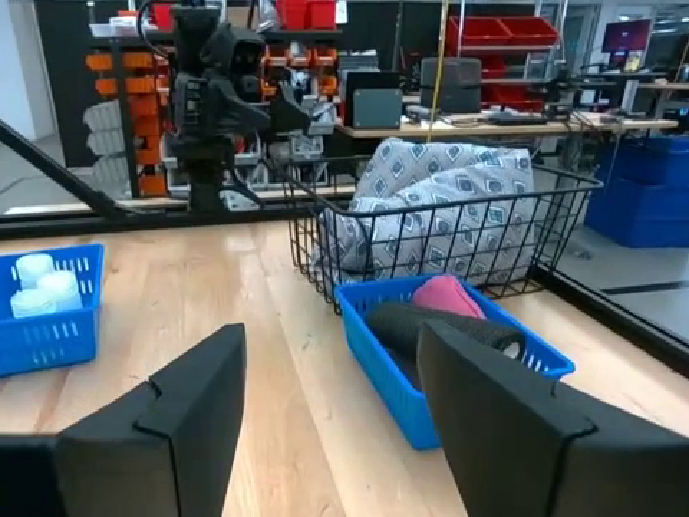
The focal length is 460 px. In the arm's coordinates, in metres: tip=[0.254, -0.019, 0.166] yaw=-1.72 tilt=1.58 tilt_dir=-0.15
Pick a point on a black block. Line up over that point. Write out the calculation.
Black block: at (428, 333)
Going straight down, the gripper lands: below the image
Offset right in the image ~ 0.019 m
Offset up in the image ~ -0.008 m, after correcting for the viewing angle (in raw pixels, the point is above the landing spot)
Image right, in the arm's axes = (cos(yaw), sin(yaw)) = (cos(-1.72), sin(-1.72)) = (-0.149, -0.989)
Image up, in the arm's axes = (-sin(yaw), cos(yaw)) = (0.989, -0.149)
Move = offset right * image right + offset up * image up = 0.019 * (-0.149, -0.989) + (-0.008) * (0.989, -0.149) = (-0.011, -0.018) m
Goal = tip + move = (0.254, -0.019) + (-0.011, -0.018) = (0.243, -0.037) m
Distance to move = sqrt((-0.011)**2 + (-0.018)**2) = 0.021 m
Already lined up (within 0.02 m)? 0.021 >= 0.02, so no
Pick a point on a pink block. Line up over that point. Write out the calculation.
Pink block: at (450, 293)
Going straight down, the gripper lands: below the image
Offset right in the image ~ 0.117 m
Offset up in the image ~ 0.245 m
Image right, in the arm's axes = (cos(yaw), sin(yaw)) = (cos(-1.72), sin(-1.72)) = (-0.149, -0.989)
Image up, in the arm's axes = (-sin(yaw), cos(yaw)) = (0.989, -0.149)
Move = offset right * image right + offset up * image up = 0.117 * (-0.149, -0.989) + 0.245 * (0.989, -0.149) = (0.225, -0.152) m
Goal = tip + move = (0.254, -0.019) + (0.225, -0.152) = (0.479, -0.171) m
Distance to move = sqrt(0.225**2 + (-0.152)**2) = 0.272 m
Already lined up (within 0.02 m)? 0.272 >= 0.02, so no
